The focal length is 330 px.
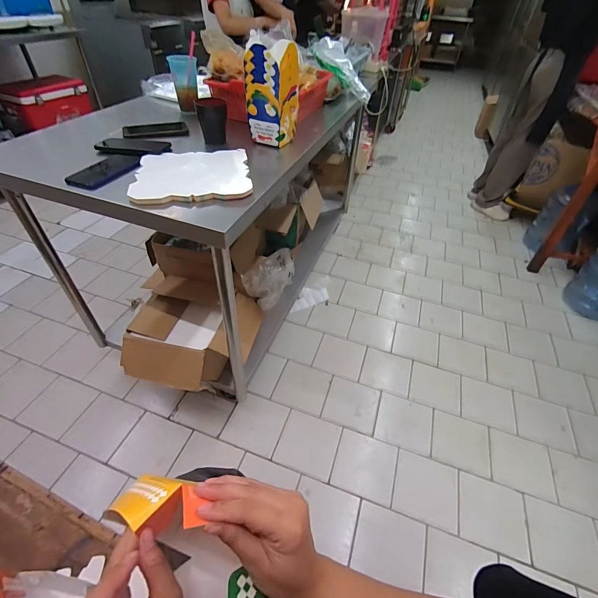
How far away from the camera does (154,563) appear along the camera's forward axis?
25.2cm

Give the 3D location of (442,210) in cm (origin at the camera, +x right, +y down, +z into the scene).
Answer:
(112.0, -69.0, 254.7)

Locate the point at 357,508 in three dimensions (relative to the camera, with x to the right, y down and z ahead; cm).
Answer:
(18.8, 67.3, 104.5)

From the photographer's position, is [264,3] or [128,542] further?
[264,3]

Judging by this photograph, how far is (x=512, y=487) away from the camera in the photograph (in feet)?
3.626

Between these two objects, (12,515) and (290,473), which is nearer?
(12,515)

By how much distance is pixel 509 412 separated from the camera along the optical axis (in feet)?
4.263

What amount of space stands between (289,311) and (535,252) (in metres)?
1.643

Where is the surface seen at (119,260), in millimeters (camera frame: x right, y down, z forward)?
(-1047, -224, 1900)

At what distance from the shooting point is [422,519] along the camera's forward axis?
1.025m

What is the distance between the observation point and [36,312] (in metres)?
1.547

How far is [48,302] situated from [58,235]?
65.7 centimetres

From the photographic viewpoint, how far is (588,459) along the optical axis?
1.177m

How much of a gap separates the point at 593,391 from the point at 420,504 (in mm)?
968

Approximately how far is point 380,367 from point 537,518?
0.687 m

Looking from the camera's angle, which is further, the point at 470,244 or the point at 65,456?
the point at 470,244

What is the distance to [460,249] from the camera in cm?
213.8

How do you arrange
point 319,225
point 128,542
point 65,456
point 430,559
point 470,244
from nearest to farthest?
point 128,542
point 430,559
point 65,456
point 319,225
point 470,244

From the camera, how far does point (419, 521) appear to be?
1022 millimetres

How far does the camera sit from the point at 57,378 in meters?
1.362

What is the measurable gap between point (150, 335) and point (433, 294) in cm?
144.0

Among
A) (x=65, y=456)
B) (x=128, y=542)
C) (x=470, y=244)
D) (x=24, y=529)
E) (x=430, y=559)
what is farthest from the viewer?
(x=470, y=244)

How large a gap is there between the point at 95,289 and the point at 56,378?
18.37 inches
